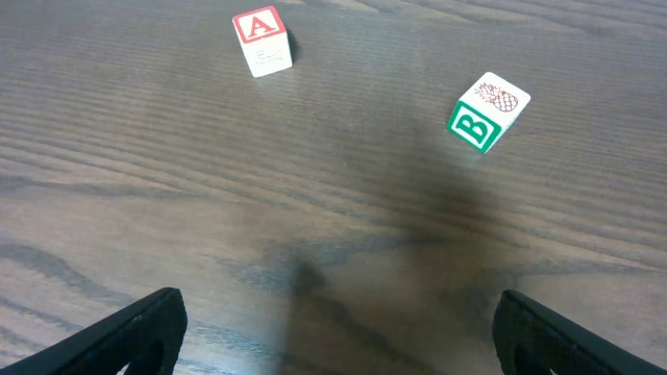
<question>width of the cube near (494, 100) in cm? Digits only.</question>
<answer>3.1</answer>
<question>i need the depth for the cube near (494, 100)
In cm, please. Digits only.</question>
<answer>19.2</answer>
